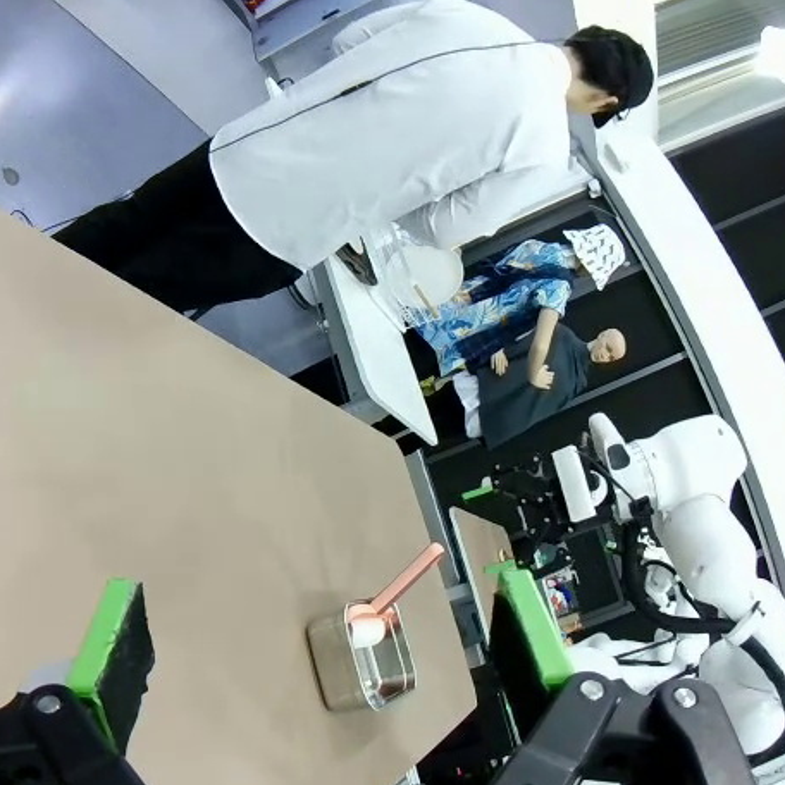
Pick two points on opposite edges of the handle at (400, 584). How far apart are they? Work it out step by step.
True size ≈ 10.7 cm
Edges: (374, 609), (440, 546)
Size in pixels = sqrt((440 - 374)^2 + (609 - 546)^2) = 91 px
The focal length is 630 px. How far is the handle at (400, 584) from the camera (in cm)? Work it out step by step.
Depth = focal length * true size / size in pixels = 630 * 10.7 / 91 = 74.1 cm
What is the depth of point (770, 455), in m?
2.482
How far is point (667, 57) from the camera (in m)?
2.740
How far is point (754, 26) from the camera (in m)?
2.419
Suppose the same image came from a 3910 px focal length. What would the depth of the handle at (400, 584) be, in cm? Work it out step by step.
Depth = focal length * true size / size in pixels = 3910 * 10.7 / 91 = 459.7 cm
